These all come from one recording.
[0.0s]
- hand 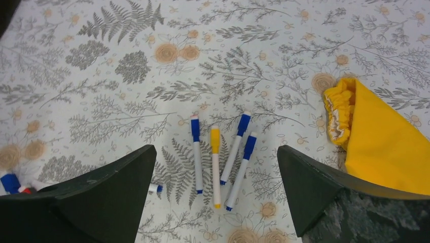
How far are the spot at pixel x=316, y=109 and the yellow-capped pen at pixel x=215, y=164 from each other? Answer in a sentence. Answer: The distance separating the spot at pixel x=316, y=109 and the yellow-capped pen at pixel x=215, y=164 is roughly 0.173 meters.
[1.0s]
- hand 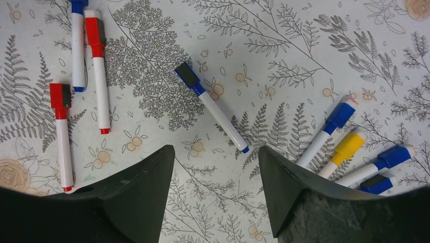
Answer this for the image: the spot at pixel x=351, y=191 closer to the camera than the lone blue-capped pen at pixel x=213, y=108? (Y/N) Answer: Y
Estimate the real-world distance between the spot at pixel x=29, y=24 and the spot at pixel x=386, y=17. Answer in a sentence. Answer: The distance separating the spot at pixel x=29, y=24 and the spot at pixel x=386, y=17 is roughly 0.345 meters.
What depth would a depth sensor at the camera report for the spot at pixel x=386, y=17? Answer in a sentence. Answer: From the lens, the spot at pixel x=386, y=17 is about 0.213 meters away.
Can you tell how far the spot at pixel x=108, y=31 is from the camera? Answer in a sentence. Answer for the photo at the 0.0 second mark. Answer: The camera is separated from the spot at pixel x=108, y=31 by 0.389 meters.
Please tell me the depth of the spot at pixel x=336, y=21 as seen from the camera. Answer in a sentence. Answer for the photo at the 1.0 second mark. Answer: Along the camera's viewing axis, the spot at pixel x=336, y=21 is 0.212 meters out.
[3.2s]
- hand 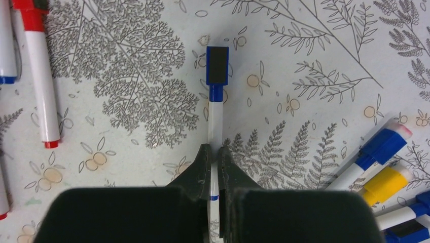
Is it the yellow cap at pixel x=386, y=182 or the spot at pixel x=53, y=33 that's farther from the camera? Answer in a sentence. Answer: Depth comparison of the yellow cap at pixel x=386, y=182 and the spot at pixel x=53, y=33: the farther is the yellow cap at pixel x=386, y=182.
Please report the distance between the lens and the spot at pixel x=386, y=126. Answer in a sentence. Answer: From where the picture was taken, the spot at pixel x=386, y=126 is about 0.159 meters away.
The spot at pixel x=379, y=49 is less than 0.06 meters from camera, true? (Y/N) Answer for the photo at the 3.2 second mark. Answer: N
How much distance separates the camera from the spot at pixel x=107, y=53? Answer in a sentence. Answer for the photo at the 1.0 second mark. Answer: Looking through the camera, the spot at pixel x=107, y=53 is about 0.210 meters away.
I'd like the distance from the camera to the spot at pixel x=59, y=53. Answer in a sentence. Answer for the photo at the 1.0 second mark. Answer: The distance between the camera and the spot at pixel x=59, y=53 comes out to 0.209 meters.
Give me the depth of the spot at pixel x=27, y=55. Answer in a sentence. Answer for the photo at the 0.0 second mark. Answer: The spot at pixel x=27, y=55 is at a depth of 0.380 meters.
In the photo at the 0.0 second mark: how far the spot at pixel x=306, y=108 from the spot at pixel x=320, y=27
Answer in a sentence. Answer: A string stretched from the spot at pixel x=306, y=108 to the spot at pixel x=320, y=27 would measure 0.153 meters.
